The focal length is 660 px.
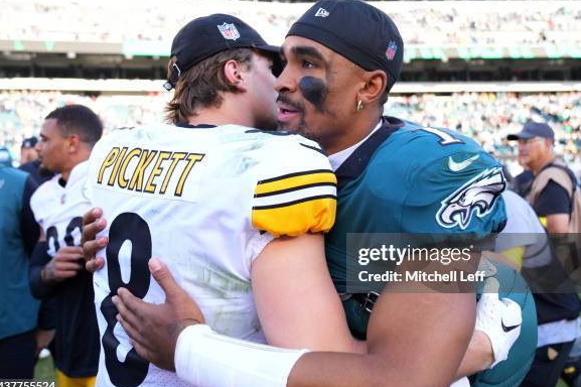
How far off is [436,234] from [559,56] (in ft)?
121

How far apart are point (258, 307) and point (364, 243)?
11.2 inches

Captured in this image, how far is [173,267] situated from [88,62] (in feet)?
114

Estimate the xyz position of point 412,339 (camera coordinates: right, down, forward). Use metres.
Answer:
(0.25, 0.30, 1.35)

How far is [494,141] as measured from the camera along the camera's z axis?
88.4 ft

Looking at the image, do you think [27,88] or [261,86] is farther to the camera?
[27,88]

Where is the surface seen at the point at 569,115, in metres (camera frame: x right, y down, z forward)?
(12.78, -3.58, 30.31)

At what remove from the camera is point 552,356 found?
147 inches

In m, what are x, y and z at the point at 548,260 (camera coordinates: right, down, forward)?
(1.42, 0.37, 3.65)

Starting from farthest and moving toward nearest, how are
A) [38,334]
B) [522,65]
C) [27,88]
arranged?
1. [522,65]
2. [27,88]
3. [38,334]

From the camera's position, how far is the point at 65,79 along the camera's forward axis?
3299 cm

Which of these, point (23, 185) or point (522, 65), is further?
point (522, 65)

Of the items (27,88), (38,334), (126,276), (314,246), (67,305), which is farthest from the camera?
(27,88)

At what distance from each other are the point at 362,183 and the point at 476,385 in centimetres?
60

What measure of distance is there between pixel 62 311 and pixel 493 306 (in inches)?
104

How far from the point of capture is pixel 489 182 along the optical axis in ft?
4.94

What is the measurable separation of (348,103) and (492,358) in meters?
0.74

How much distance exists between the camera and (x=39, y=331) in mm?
4344

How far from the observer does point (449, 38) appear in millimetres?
34443

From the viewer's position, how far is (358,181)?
1579mm

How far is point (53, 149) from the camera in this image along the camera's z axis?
3.94 metres

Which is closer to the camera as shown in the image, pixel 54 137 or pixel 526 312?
pixel 526 312

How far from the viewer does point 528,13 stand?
36.8m
